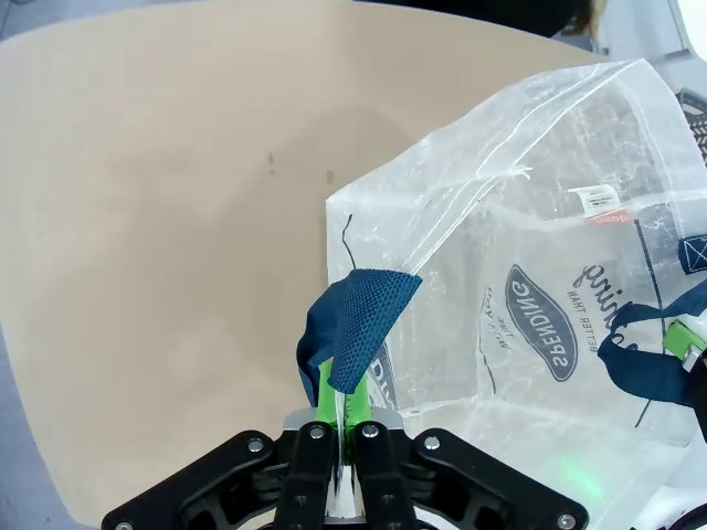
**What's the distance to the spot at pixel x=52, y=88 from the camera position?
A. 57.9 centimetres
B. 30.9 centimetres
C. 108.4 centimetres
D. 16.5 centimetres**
B

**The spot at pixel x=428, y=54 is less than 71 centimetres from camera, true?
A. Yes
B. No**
A

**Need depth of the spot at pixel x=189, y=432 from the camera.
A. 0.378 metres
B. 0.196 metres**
A

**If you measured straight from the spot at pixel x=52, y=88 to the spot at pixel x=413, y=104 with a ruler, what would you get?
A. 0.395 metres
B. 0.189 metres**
A

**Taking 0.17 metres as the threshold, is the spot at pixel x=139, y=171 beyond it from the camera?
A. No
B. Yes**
B

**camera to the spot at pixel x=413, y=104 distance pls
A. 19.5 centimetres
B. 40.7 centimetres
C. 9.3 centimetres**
B

